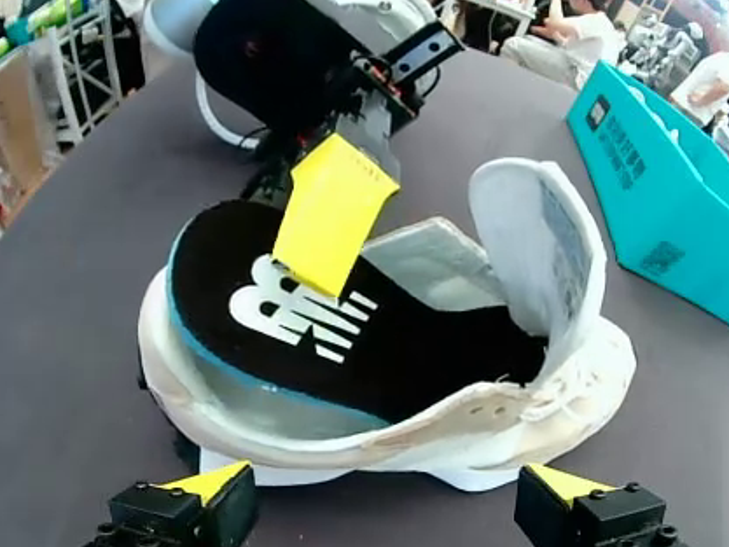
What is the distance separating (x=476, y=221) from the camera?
133mm

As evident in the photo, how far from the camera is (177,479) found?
165 millimetres

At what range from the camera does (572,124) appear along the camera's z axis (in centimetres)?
51.6

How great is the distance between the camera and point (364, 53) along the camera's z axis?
144 millimetres

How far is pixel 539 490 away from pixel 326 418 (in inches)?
2.96

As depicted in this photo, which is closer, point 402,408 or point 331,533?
point 402,408

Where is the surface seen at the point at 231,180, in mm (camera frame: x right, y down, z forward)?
(-118, -86, 309)

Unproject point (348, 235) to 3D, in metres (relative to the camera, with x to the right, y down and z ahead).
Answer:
(-0.005, -0.011, 0.107)

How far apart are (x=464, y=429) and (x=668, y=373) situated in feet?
0.987

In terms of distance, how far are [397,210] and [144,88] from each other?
42.5 centimetres

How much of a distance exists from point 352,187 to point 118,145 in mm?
375

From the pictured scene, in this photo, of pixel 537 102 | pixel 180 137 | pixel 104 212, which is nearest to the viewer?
pixel 104 212

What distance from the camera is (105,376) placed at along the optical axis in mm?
192

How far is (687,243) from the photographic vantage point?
0.276 metres

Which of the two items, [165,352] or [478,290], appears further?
[478,290]

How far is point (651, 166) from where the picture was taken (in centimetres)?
30.2

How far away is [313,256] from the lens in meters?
0.101
